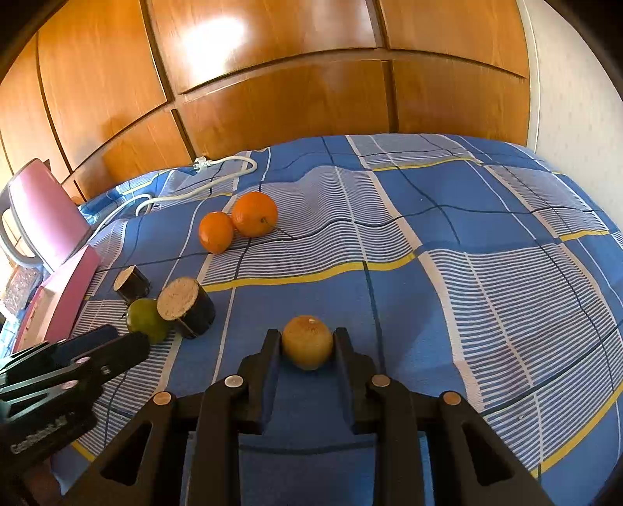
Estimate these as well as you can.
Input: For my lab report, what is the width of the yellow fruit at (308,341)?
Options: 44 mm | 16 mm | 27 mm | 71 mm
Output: 27 mm
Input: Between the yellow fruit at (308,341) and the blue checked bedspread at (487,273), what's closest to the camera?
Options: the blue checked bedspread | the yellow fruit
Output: the yellow fruit
